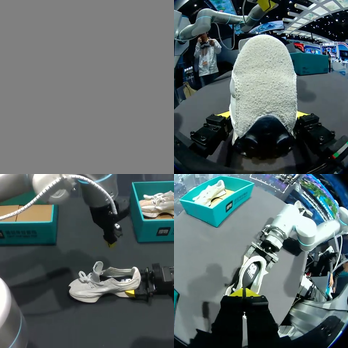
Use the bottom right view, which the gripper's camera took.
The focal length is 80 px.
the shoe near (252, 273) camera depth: 30.8cm.
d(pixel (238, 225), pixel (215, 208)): 16.9cm.
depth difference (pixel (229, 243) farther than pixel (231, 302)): 26.8cm.
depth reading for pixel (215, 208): 20.2cm.
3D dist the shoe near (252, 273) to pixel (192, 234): 37.4cm.
